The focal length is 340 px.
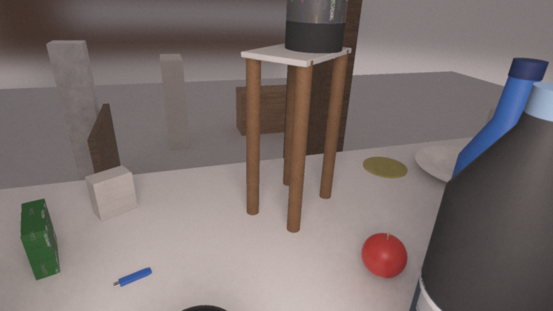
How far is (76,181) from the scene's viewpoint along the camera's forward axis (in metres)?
0.676

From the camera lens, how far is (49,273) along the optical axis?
0.455 meters

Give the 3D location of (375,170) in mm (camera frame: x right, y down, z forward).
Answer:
(220, 32, 757)

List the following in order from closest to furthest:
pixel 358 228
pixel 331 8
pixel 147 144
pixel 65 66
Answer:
1. pixel 331 8
2. pixel 358 228
3. pixel 65 66
4. pixel 147 144

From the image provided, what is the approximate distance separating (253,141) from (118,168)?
0.801 ft

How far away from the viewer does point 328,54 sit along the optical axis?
0.481 metres

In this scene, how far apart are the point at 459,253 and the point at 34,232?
0.469m

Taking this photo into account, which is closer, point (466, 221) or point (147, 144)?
point (466, 221)

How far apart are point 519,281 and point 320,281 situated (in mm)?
295

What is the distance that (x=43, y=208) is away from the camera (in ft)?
1.549

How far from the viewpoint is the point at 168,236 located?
538 millimetres

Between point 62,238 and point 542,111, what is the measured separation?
603 mm

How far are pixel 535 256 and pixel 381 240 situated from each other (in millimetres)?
275

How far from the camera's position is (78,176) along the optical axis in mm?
2279

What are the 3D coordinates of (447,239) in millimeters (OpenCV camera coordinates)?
(116, 57, 231)

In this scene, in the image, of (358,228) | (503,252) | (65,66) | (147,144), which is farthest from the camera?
(147,144)

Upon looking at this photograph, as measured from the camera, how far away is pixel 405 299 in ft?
1.453

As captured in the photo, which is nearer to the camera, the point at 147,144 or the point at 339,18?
the point at 339,18

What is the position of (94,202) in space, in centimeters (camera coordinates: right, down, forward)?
(-29.8, 7.7, 56.0)

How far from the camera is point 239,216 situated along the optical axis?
59.1cm

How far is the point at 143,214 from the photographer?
1.928ft

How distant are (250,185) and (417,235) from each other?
28.7 cm
